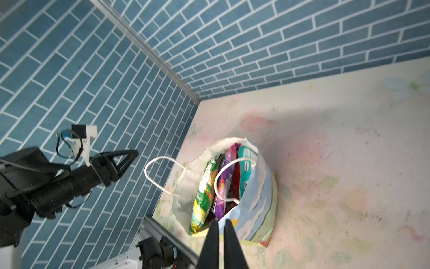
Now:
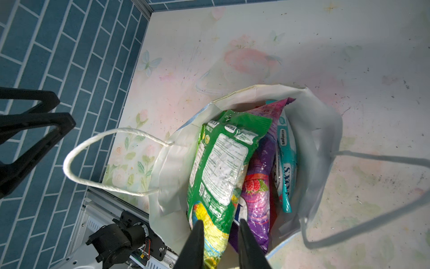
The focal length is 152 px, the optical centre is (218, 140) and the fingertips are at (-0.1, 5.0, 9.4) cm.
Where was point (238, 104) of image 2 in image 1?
[225, 150]
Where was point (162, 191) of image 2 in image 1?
[181, 196]
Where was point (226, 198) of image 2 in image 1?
[203, 190]
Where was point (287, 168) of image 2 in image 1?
[247, 183]
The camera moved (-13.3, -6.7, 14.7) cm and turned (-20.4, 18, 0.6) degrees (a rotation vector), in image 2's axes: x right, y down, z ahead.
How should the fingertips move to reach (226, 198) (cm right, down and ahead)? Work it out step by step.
In image 1: (203, 190)
Lens distortion: small
Without the rotation = (203, 190) rotated by (20.4, -18, -0.6) degrees = (153, 136)
Disparity in x = 153 − 226 = -73 px
Pixels from centre = 153 − 218 = -65 px
Depth = (focal length × move right − pixels from centre × move ahead) ÷ disparity = (152 × (-13.3) − (-65) × 14.7) ÷ (-73) = (-2021.6 − (-955.5)) ÷ (-73) = -1066.1 ÷ (-73) = 14.6 cm
Right of the camera ≈ 0.7 cm
Down from the camera ≈ 5.2 cm
From the fingertips = (right, down, depth) − fingertips = (0.7, 5.2, 14.6) − (-0.1, 5.0, 9.4) = (0.8, 0.2, 5.2) cm
Would the fingertips close on that exact spot? no
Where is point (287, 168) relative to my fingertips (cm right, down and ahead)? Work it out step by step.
In image 1: (247, 183)
Lens distortion: small
Without the rotation = (247, 183) rotated by (20.4, -18, -0.6) degrees = (198, 127)
Disparity in x = 198 − 287 = -89 px
Pixels from centre = 198 − 218 = -20 px
Depth = (focal length × move right − pixels from centre × move ahead) ÷ disparity = (152 × (-13.3) − (-20) × 14.7) ÷ (-89) = (-2021.6 − (-294)) ÷ (-89) = -1727.6 ÷ (-89) = 19.4 cm
Right of the camera ≈ 8.8 cm
Down from the camera ≈ 3.2 cm
From the fingertips = (right, down, depth) − fingertips = (8.8, 3.2, 19.4) − (-0.1, 5.0, 9.4) = (8.9, -1.8, 10.0) cm
Would the fingertips close on that exact spot? no
